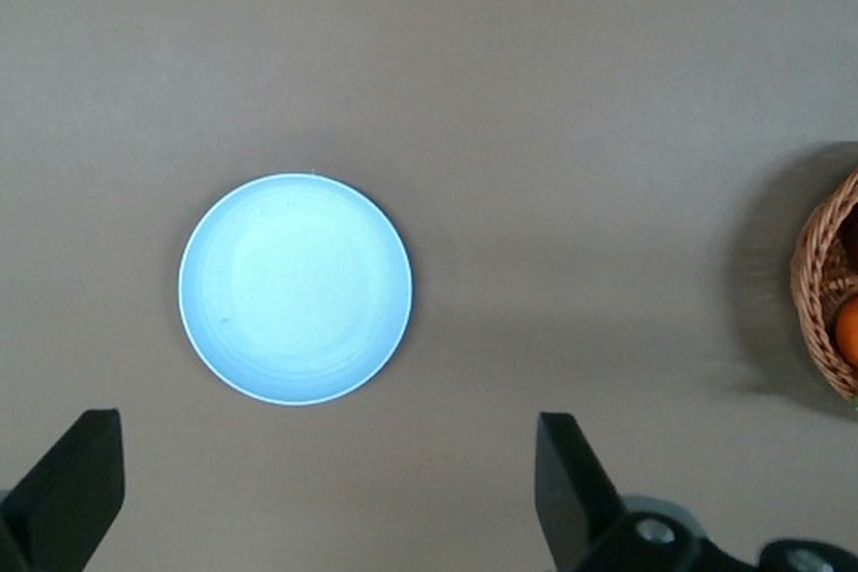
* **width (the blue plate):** 7.8 inches
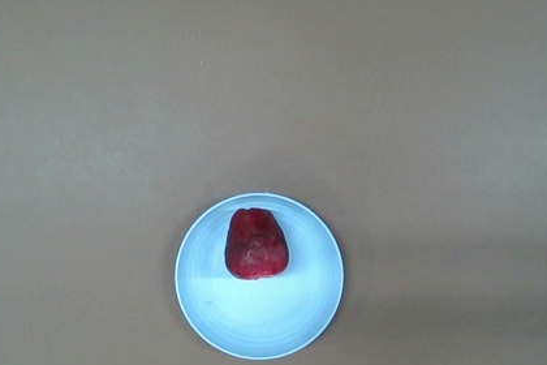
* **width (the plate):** 7.8 inches
